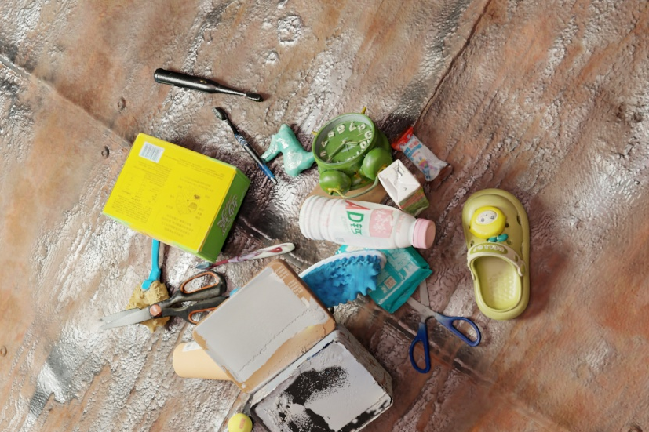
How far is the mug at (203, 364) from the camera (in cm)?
120.4
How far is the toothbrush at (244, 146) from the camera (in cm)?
120.2
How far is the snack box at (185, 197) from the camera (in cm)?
121.5
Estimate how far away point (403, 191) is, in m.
1.020
